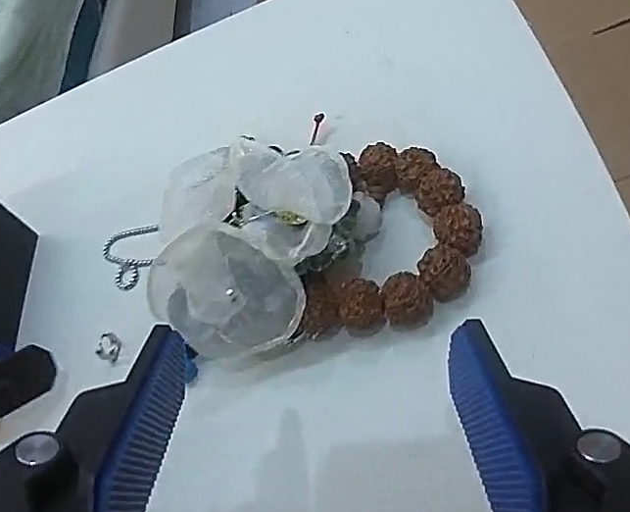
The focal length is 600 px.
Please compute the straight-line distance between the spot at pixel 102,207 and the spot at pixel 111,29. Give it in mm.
Approximately 600 mm.

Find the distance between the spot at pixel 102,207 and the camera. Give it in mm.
Somewhere near 334 mm.

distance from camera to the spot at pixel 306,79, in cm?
Roughly 31.8 cm from the viewpoint.

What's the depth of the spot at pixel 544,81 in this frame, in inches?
That's 9.9 in.

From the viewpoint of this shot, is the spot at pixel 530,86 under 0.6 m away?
yes

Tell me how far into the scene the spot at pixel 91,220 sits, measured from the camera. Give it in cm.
I'd estimate 33.3 cm.

